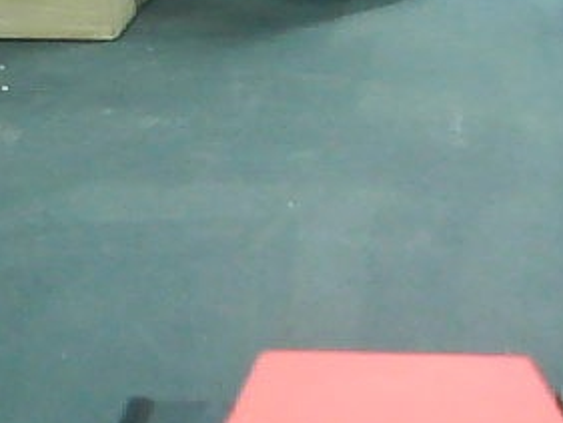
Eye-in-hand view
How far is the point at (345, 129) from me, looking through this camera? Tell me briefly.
Approximately 91.1 cm.
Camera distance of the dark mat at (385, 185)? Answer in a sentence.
It's 80.0 cm away.
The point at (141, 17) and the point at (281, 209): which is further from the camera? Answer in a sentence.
The point at (141, 17) is further away.
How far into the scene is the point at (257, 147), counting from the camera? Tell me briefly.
Maybe 88.4 cm.
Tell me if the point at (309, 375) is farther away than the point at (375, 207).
no
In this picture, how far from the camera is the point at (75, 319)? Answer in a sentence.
Its depth is about 64.7 cm.
